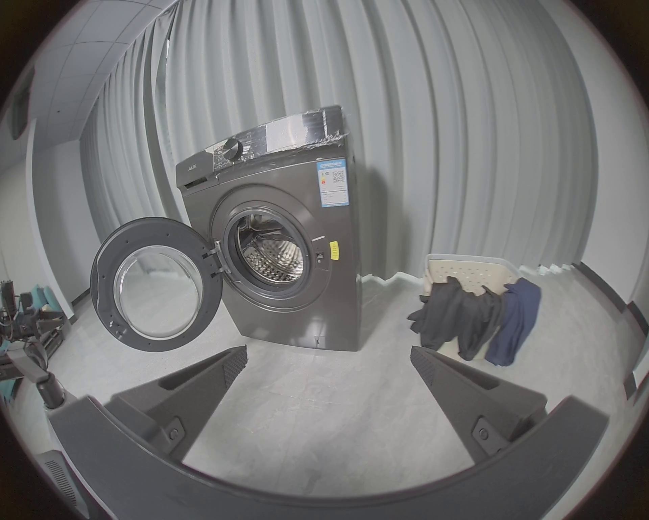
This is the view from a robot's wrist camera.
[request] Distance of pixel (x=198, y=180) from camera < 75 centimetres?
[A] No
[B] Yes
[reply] [B]
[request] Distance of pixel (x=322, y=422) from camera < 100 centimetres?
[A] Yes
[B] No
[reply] [A]
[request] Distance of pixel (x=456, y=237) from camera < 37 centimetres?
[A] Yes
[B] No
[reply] [B]
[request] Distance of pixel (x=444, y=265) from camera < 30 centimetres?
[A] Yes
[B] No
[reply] [B]
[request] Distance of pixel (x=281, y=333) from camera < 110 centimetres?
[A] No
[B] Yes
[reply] [B]
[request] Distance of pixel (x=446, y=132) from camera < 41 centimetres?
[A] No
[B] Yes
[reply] [A]
